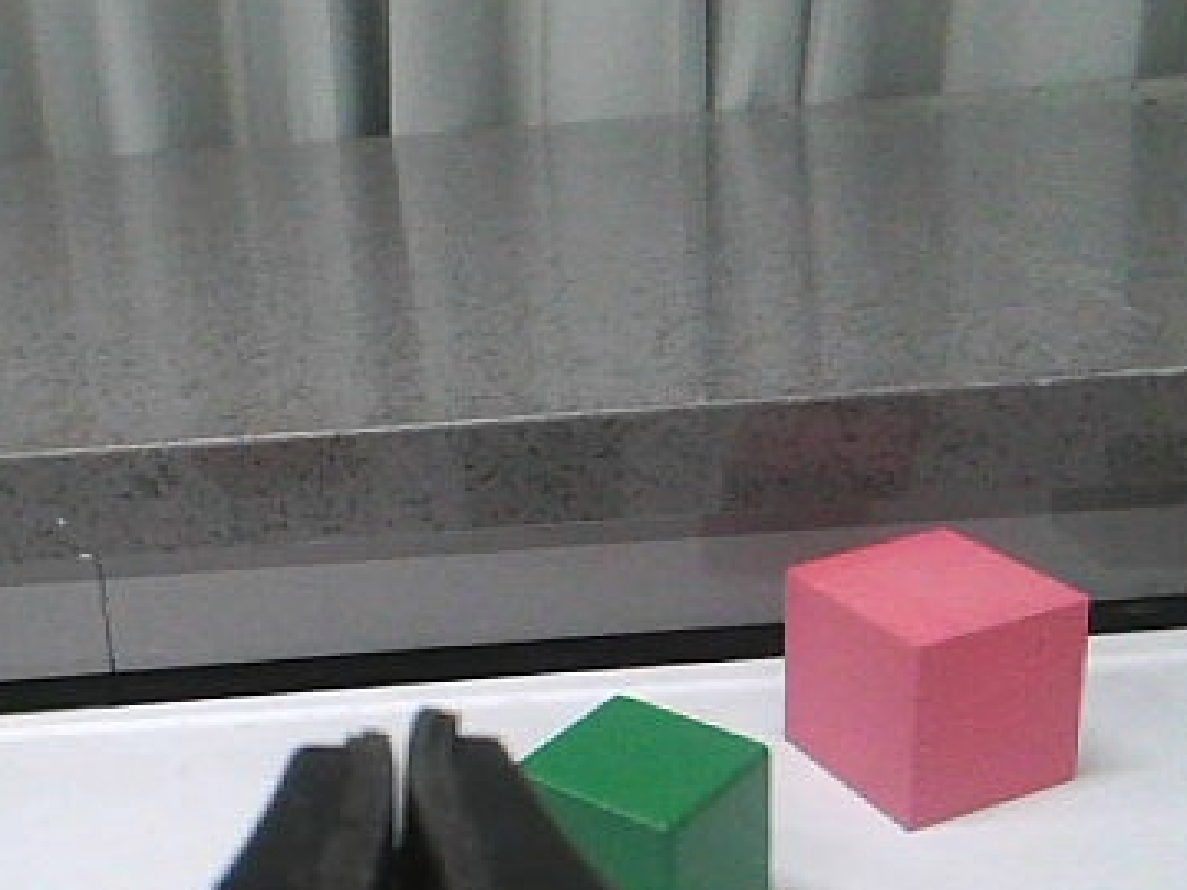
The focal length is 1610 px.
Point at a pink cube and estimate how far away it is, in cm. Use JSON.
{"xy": [938, 657], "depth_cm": 44.1}
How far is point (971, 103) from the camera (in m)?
1.048
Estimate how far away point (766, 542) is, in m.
0.545
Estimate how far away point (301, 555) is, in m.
0.549
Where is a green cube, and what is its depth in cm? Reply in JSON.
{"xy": [651, 789], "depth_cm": 39.9}
